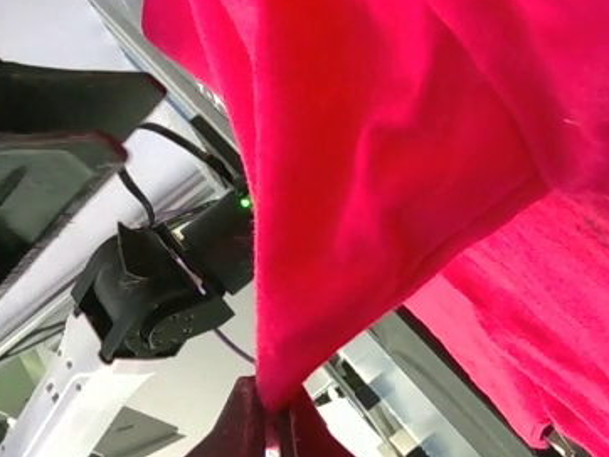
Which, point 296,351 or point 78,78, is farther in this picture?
point 78,78

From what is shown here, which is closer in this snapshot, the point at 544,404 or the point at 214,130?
the point at 544,404

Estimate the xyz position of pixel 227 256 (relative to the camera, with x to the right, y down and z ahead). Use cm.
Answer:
(-5.4, 2.0, 46.0)

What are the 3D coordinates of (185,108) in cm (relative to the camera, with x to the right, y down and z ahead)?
(-10.0, -10.0, 56.1)

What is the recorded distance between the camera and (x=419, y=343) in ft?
1.225

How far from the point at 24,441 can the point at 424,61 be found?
467 millimetres

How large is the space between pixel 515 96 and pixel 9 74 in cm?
23.6

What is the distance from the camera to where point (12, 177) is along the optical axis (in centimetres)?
24.1

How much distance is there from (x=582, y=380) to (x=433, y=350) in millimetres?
181

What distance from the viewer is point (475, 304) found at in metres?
0.211

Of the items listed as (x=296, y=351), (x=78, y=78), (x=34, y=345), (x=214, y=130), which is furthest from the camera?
(x=34, y=345)

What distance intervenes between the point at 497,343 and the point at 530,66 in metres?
0.123

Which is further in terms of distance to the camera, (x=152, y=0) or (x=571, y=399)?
(x=152, y=0)

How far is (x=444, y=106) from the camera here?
0.128 meters

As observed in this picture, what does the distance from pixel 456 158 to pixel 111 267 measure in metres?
0.354

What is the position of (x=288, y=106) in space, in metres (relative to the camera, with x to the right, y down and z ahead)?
(-0.003, -0.024, 0.135)

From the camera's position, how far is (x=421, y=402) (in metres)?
0.551

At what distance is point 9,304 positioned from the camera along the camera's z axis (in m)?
0.781

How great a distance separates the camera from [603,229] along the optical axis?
5.05 inches

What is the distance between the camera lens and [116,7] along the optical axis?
1.698ft

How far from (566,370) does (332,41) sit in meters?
0.114

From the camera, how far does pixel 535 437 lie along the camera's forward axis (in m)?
0.271

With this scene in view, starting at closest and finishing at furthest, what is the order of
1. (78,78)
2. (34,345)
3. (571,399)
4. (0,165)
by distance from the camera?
(571,399) < (0,165) < (78,78) < (34,345)
